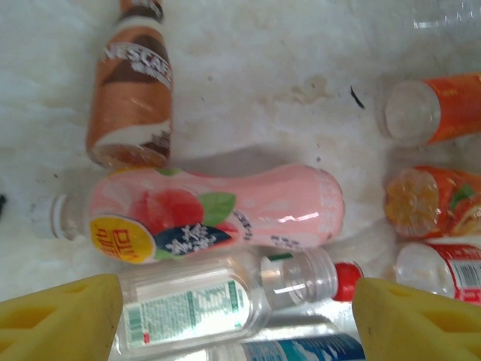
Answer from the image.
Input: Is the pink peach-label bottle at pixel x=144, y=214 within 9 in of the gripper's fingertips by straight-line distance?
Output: Yes
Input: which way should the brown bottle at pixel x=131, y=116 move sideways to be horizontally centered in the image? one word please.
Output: Right
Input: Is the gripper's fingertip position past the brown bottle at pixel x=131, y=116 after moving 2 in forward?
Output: No
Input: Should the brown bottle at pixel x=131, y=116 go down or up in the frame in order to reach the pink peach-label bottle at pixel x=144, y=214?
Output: Down
